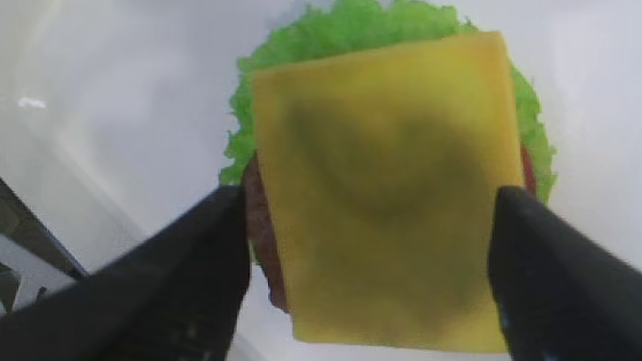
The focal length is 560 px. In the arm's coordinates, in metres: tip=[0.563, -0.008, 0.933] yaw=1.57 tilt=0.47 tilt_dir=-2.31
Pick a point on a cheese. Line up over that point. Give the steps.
Cheese: at (391, 187)
Where the gripper would land: (423, 188)
Offset right in the picture ~ -0.010 m
Offset up in the picture ~ 0.000 m
Picture right, in the arm's axes = (cos(yaw), sin(yaw)) = (cos(1.57), sin(1.57)) = (0.001, 1.000)
Picture up, in the arm's axes = (-sin(yaw), cos(yaw)) = (-1.000, 0.001)
Move = offset right * picture right + offset up * picture up = -0.010 * (0.001, 1.000) + 0.000 * (-1.000, 0.001) = (0.000, -0.010) m
Target = tip + move = (0.563, -0.008) + (0.000, -0.010) = (0.563, -0.018) m
Length of the move = sqrt(0.000**2 + (-0.010)**2) = 0.010 m
Lined up already (within 0.02 m)? 0.010 < 0.02, so yes
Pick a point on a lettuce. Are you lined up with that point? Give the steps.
Lettuce: at (379, 15)
Where the gripper would land: (423, 188)
Offset right in the picture ~ -0.023 m
Offset up in the picture ~ 0.054 m
Picture right, in the arm's axes = (cos(yaw), sin(yaw)) = (cos(1.57), sin(1.57)) = (0.001, 1.000)
Picture up, in the arm's axes = (-sin(yaw), cos(yaw)) = (-1.000, 0.001)
Move = offset right * picture right + offset up * picture up = -0.023 * (0.001, 1.000) + 0.054 * (-1.000, 0.001) = (-0.054, -0.023) m
Target = tip + move = (0.563, -0.008) + (-0.054, -0.023) = (0.509, -0.031) m
Length of the move = sqrt((-0.054)**2 + (-0.023)**2) = 0.059 m
Lined up (within 0.02 m)? 0.059 >= 0.02, so no
